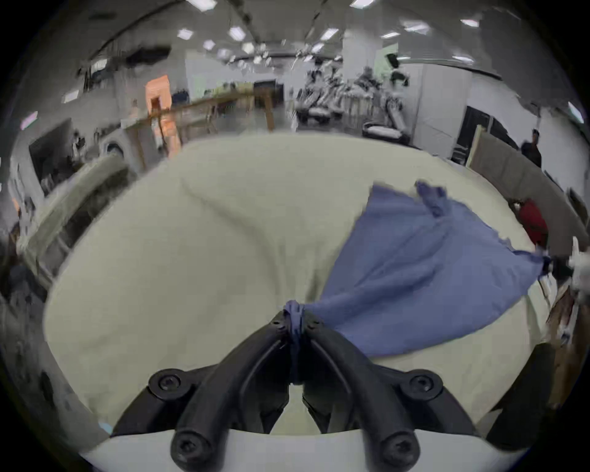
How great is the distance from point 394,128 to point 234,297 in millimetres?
2772

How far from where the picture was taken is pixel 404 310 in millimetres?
162

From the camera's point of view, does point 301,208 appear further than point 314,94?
No

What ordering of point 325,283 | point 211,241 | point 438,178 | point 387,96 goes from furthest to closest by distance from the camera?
1. point 387,96
2. point 438,178
3. point 211,241
4. point 325,283

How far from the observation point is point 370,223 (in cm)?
27.2

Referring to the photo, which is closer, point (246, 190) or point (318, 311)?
point (318, 311)

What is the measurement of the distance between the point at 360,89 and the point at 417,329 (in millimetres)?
4099

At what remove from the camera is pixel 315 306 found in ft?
0.526

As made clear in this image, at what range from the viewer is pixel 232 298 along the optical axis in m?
0.192

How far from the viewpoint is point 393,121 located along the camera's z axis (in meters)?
1.924

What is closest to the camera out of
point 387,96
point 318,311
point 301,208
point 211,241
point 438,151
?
point 318,311

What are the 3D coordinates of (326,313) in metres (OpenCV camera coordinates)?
(0.030, 0.075, 0.158)

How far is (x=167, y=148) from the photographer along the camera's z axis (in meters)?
1.908

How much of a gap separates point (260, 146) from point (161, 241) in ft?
1.663

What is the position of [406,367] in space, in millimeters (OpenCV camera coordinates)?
(114, 134, 122)

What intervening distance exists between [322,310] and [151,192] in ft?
1.864

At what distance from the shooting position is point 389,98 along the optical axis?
1663 mm

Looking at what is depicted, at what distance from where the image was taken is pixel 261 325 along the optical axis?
0.170 m

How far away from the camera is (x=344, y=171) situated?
440mm

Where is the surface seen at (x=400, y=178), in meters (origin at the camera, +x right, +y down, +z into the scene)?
(0.307, -0.170, 0.432)

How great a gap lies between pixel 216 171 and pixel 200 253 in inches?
12.35

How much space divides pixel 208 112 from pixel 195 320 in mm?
2905

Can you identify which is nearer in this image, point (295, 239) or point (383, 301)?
point (383, 301)
